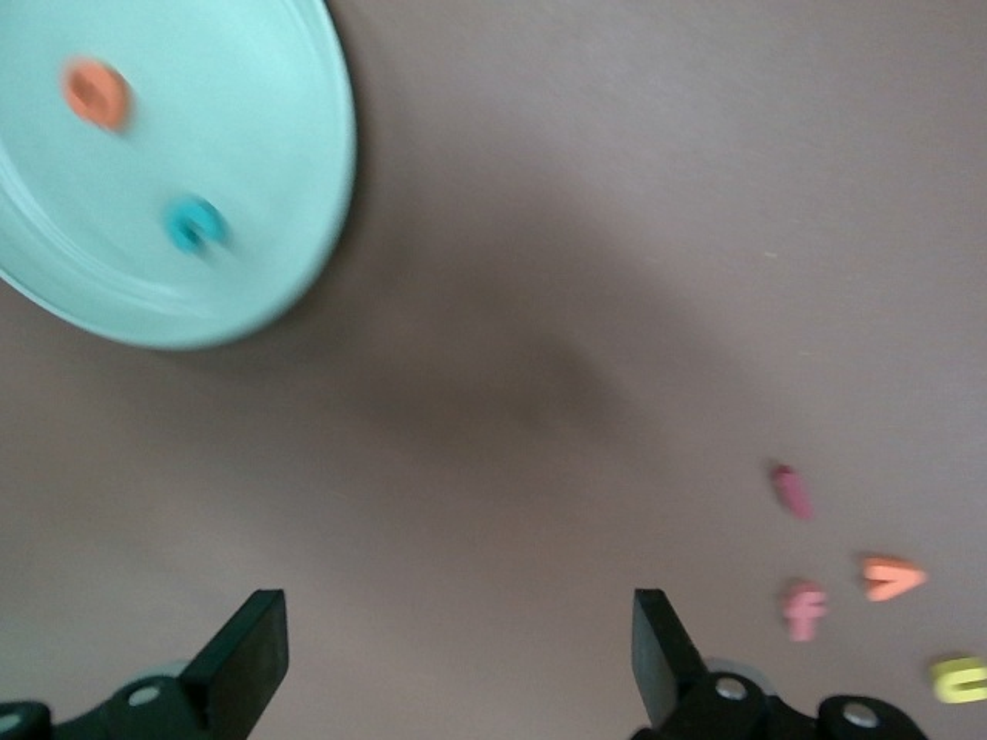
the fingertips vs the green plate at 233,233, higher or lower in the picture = lower
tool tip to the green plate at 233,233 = 20 cm
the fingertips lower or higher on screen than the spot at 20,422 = lower
